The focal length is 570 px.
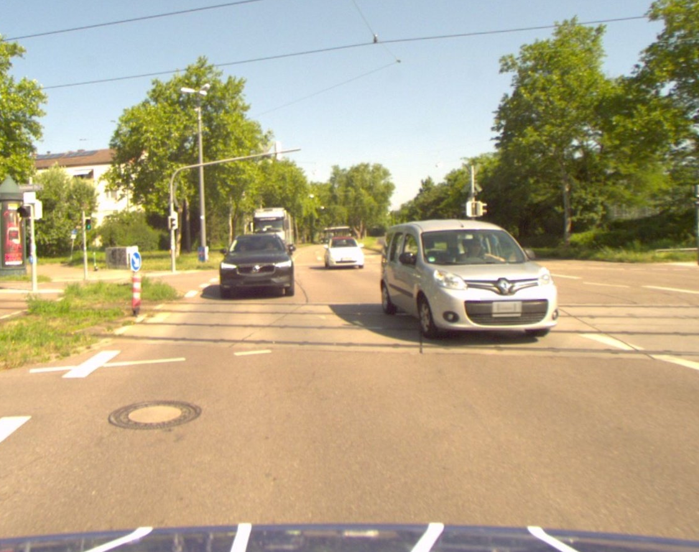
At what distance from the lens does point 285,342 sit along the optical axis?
877 centimetres

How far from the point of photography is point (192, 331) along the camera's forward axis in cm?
998

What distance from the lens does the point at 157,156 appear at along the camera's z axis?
34607 millimetres

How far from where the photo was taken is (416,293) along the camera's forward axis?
915 cm

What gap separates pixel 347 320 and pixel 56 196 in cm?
4484

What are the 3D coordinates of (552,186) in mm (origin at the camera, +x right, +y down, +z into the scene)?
(15231, -7239, 48350)

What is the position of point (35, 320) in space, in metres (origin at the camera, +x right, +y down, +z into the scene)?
(-6.77, 0.98, 11.12)

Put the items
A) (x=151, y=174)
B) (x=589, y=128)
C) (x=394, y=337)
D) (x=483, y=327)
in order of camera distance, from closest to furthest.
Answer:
(x=394, y=337) → (x=483, y=327) → (x=151, y=174) → (x=589, y=128)

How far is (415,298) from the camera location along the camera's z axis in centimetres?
922

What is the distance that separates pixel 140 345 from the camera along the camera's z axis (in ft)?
28.7

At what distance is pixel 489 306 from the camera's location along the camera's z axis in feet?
29.5

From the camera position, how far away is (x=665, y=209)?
43331 mm

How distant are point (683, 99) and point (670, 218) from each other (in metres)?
13.4

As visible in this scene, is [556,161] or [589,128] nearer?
[589,128]

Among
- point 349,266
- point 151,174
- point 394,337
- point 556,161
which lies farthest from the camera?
point 556,161

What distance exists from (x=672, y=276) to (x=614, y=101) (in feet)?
56.2

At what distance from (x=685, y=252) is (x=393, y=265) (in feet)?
73.4

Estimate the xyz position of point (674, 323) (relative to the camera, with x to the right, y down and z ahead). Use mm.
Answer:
(5165, 750, 10658)

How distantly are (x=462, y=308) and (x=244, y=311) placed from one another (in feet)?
17.1

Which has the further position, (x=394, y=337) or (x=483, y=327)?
(x=483, y=327)

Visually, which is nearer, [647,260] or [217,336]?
[217,336]

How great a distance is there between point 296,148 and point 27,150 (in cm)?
1716

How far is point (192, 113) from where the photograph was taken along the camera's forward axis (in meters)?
35.8
